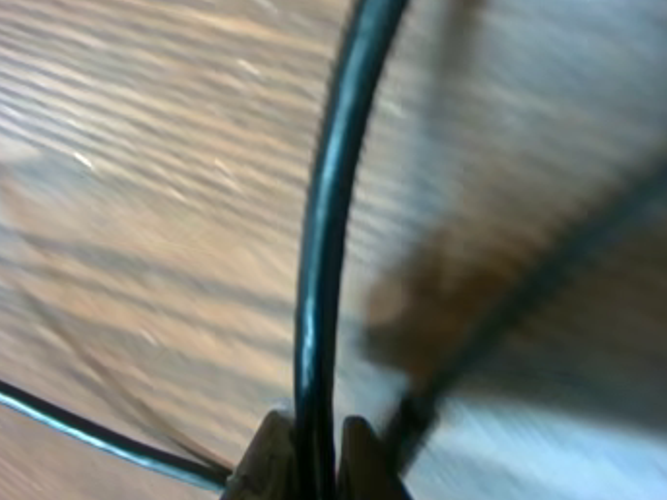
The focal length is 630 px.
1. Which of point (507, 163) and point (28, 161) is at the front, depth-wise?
point (507, 163)
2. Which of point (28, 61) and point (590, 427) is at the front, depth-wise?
point (590, 427)
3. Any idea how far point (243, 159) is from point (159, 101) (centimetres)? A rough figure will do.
2
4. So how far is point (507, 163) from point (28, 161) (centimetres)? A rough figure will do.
10
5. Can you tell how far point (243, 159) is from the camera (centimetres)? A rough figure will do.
10
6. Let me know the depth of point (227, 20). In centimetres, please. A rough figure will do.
9
